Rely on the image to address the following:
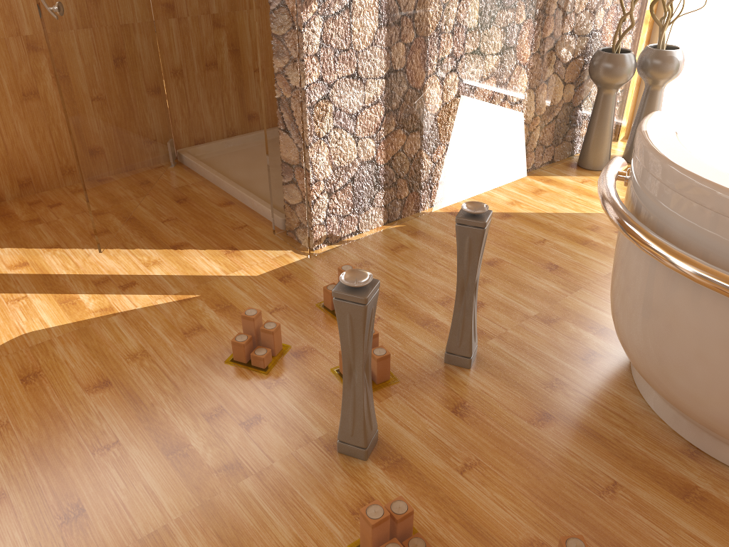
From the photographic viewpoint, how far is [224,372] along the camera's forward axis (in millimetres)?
1763

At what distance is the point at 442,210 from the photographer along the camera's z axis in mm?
2658

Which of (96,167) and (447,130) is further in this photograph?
(447,130)

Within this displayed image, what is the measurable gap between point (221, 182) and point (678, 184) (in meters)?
2.06

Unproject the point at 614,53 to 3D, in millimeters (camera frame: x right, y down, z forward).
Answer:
(1100, -969, 2776)

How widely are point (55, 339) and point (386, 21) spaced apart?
4.78ft

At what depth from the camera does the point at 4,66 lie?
2546 mm

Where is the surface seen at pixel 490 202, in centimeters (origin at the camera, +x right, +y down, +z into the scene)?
(54, -31, 272)

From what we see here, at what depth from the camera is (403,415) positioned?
1.61 metres

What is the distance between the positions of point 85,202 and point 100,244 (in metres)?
0.55

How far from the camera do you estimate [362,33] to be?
81.1 inches

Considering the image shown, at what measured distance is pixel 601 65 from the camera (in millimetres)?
2783

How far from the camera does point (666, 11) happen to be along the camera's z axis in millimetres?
2794

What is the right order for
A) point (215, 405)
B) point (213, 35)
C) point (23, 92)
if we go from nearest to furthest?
point (215, 405) < point (23, 92) < point (213, 35)

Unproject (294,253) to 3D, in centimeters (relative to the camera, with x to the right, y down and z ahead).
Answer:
(-26, -8, 235)

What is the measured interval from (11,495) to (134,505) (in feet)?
0.94

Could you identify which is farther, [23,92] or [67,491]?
[23,92]

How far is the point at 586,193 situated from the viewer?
2.80 m

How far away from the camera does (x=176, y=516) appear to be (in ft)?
4.45

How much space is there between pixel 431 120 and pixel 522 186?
2.20ft

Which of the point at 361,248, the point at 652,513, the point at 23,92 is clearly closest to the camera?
the point at 652,513

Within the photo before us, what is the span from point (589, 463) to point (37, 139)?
2529 mm

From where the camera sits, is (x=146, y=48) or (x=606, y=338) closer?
(x=606, y=338)
